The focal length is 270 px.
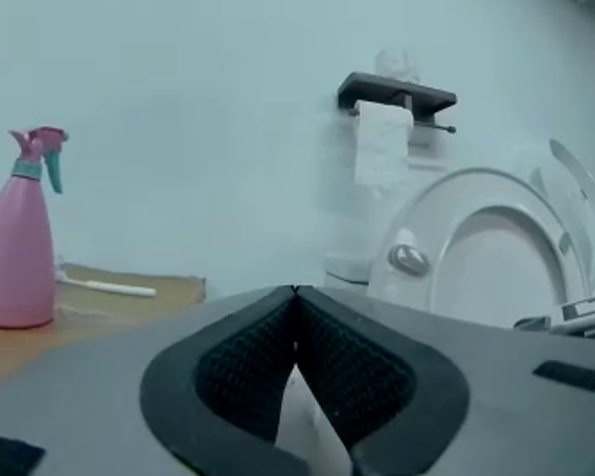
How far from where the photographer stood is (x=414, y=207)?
0.289 meters

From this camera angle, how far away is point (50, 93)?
451 mm

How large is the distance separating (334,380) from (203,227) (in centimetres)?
48.2

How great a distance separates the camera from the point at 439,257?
0.282 m

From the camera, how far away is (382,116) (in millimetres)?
502

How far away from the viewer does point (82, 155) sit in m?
0.476

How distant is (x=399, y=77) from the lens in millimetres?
528

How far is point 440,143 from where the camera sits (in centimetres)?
66.1

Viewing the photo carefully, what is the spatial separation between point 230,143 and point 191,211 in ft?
0.554

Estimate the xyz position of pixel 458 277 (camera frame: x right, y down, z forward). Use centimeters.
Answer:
(18.2, 5.2, 29.2)

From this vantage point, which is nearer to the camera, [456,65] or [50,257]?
[50,257]

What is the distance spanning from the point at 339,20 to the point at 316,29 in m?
0.097

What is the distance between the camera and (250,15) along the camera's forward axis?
56.3 centimetres

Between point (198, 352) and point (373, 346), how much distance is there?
48mm

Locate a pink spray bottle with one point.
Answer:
[16, 238]

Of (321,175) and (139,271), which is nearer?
(139,271)

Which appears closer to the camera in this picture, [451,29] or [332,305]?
[332,305]

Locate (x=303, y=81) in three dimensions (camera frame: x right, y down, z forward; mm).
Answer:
(18, -386, 588)
